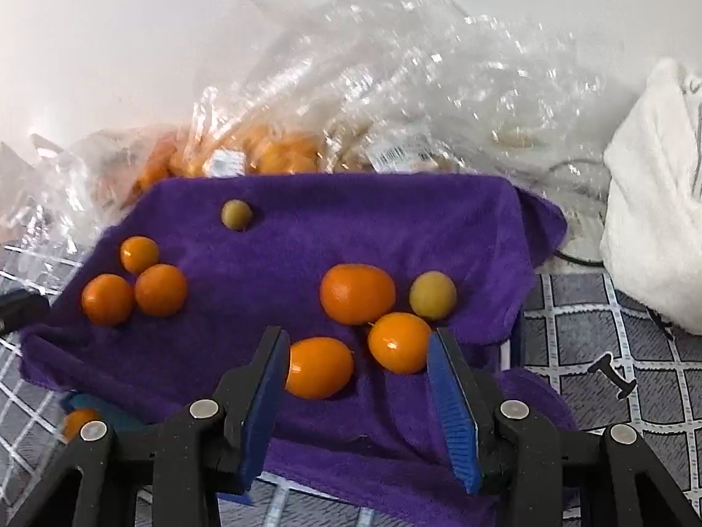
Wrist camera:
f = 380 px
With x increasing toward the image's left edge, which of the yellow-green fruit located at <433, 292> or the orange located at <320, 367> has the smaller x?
The yellow-green fruit.
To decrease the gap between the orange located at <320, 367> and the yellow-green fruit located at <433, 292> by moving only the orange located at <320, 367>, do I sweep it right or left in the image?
Right.
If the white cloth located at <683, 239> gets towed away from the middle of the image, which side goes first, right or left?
Right.
